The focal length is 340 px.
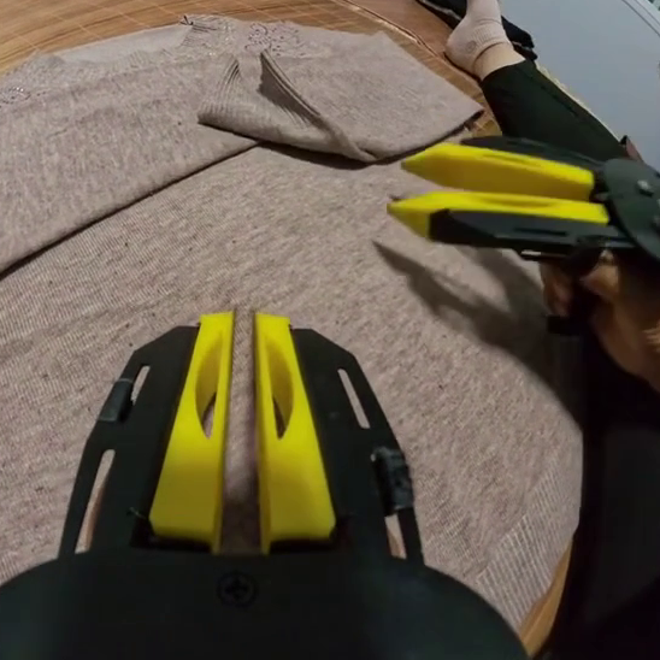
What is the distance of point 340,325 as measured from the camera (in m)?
0.219

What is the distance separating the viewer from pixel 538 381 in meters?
0.274

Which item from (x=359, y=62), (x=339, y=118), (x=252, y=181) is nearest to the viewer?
(x=252, y=181)

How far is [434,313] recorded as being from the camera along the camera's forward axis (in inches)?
9.98

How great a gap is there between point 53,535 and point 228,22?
0.573 m

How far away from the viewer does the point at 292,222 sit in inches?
9.32

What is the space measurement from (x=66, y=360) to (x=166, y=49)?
372mm

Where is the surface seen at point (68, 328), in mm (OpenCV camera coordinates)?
(-143, -1, 150)

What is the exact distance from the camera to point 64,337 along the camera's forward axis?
0.484ft

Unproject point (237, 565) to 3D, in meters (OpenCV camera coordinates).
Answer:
(-0.013, 0.041, 0.049)

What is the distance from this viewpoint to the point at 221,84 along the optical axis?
26.8 centimetres

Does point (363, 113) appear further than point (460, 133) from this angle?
No

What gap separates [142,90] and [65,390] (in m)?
0.276

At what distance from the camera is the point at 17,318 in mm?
138

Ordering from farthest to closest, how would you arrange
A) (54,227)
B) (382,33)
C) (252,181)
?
(382,33)
(252,181)
(54,227)

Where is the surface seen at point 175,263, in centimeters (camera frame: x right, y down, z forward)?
(-9.4, -4.2, 19.1)

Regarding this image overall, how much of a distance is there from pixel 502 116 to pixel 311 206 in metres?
0.436

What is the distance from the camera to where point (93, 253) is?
17.1cm

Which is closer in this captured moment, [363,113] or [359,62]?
[363,113]

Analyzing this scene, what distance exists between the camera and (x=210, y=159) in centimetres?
22.8

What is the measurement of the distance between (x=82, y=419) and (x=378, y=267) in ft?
0.708

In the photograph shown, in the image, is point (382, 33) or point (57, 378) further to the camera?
point (382, 33)

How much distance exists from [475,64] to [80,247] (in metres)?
0.709
